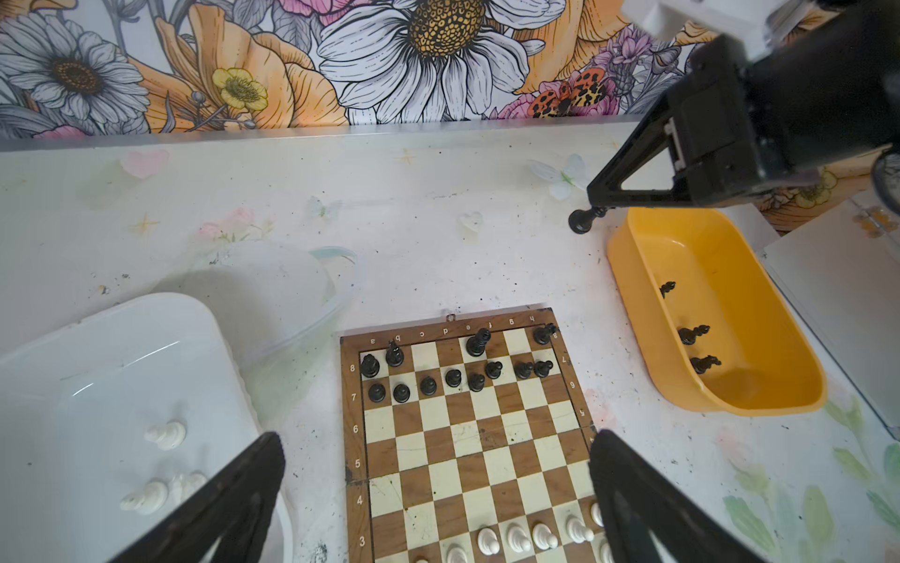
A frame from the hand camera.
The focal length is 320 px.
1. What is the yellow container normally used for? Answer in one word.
Storage
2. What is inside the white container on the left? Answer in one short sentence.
White chess pieces are lying in the white container.
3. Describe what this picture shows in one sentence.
A wooden chessboard with black and white pieces sits on a pale table between a white container and a yellow one, while a black gripper at the upper right holds a black piece and a colorful floral pattern runs along the back.
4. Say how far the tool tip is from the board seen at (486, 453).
22.6 cm
